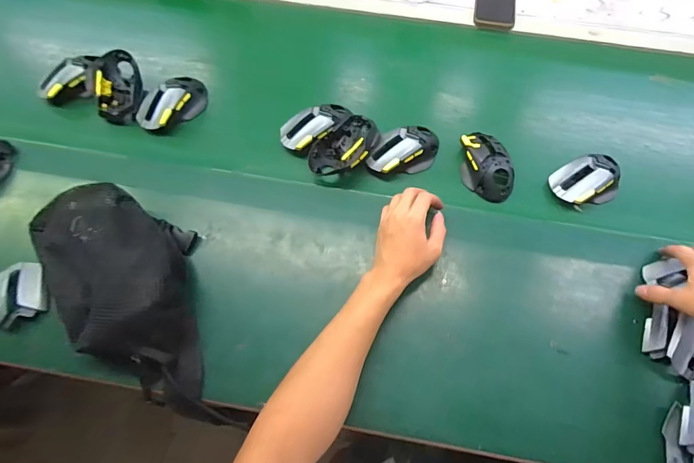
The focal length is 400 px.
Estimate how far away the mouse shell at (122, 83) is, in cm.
65.3
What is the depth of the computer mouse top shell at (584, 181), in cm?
58.6
